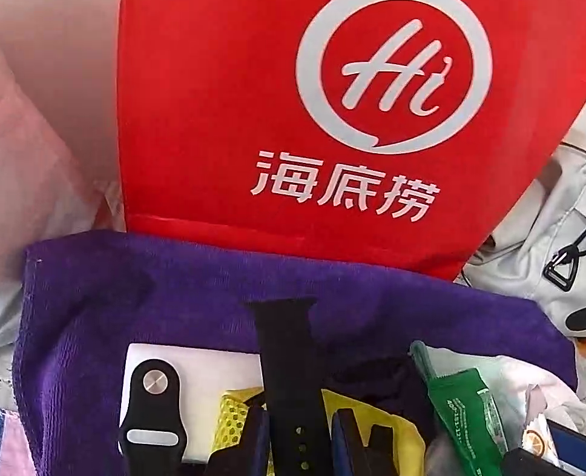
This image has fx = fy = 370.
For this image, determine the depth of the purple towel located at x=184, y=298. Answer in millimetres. 190 millimetres
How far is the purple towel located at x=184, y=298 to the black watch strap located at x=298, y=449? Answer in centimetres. 10.9 centimetres
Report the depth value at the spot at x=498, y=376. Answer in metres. 0.198 metres
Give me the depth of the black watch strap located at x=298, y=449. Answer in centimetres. 10.7 centimetres
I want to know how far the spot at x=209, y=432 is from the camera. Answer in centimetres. 13.2 centimetres
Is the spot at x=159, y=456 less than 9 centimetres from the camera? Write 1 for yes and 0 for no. 0
